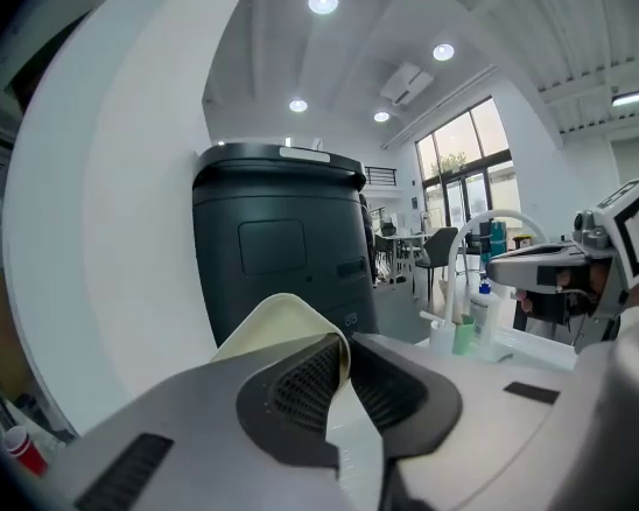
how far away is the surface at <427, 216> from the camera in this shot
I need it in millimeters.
approximately 5252 mm
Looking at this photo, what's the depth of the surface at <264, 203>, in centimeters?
approximately 41.2 cm
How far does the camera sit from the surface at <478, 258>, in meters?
approximately 2.506 m
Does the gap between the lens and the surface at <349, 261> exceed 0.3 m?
yes
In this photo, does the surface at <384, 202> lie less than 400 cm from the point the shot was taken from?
no
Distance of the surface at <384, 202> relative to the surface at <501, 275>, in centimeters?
approximately 668.5 cm
